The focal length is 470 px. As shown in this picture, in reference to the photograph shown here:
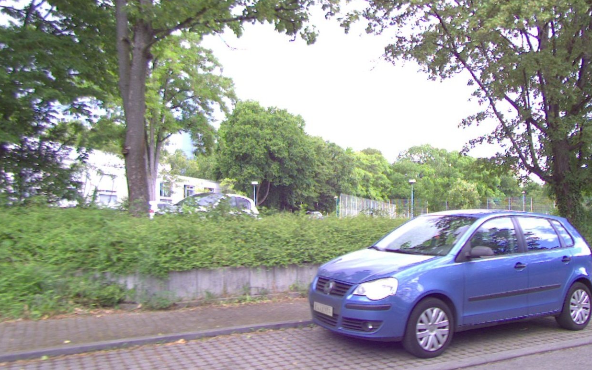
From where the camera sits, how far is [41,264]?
6801mm

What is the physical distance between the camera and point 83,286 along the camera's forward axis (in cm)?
654

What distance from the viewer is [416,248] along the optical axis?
490 cm

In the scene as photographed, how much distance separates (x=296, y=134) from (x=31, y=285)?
177 feet

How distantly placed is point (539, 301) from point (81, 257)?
6243 mm

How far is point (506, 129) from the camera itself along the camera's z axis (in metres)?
12.1

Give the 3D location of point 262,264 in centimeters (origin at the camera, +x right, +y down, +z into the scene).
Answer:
(-52, 119, 739)

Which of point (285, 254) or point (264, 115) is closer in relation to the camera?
point (285, 254)

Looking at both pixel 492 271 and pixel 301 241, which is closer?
pixel 492 271

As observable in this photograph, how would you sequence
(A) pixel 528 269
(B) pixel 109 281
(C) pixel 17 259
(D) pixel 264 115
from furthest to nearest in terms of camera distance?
(D) pixel 264 115 → (C) pixel 17 259 → (B) pixel 109 281 → (A) pixel 528 269

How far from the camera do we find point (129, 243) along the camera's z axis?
7.06m

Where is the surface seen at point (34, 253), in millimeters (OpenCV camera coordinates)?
(-3768, 954, 7023)

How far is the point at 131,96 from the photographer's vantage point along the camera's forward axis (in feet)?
33.9

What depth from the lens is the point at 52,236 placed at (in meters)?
7.38

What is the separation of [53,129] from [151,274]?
8153 mm

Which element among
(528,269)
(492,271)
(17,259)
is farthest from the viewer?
(17,259)

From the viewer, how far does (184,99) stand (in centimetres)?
3608

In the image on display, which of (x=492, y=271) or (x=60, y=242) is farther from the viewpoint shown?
(x=60, y=242)

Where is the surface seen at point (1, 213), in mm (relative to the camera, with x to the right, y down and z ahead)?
(-4754, 459, 7925)

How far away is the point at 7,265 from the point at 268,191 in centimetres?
5911

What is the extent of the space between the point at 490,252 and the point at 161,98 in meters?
30.3

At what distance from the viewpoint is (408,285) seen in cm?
454

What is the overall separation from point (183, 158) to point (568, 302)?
41709mm
